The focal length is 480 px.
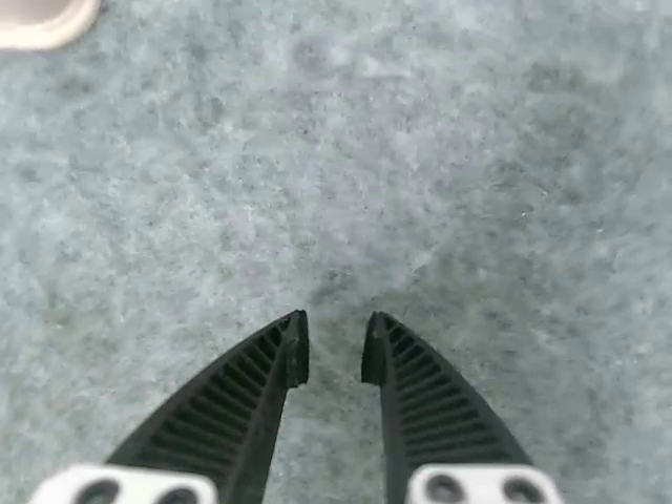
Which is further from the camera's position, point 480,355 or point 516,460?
point 480,355

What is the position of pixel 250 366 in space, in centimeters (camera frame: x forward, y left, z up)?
(10.8, 1.8, -2.6)

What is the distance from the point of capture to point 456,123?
0.14m

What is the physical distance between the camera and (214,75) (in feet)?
0.48

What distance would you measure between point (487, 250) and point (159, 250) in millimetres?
98

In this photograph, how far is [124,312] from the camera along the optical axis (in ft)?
0.47

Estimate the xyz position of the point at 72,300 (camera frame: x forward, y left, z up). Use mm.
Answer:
(144, 77, -14)

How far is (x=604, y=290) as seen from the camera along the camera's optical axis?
0.14 m

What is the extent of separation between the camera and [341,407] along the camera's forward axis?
0.14 metres

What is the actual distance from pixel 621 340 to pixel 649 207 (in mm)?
40

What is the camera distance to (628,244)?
0.458ft

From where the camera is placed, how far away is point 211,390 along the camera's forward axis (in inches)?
3.83

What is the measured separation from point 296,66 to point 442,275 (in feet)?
0.25

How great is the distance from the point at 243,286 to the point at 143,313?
1.22 inches

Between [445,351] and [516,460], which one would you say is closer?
[516,460]

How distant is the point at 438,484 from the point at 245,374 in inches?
1.99

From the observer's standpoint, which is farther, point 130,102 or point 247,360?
point 130,102

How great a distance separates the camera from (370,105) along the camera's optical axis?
0.473ft

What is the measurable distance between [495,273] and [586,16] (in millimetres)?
82

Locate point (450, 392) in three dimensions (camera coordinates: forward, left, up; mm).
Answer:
(99, -25, -29)

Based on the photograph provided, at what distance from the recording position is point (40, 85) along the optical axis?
14.9 centimetres
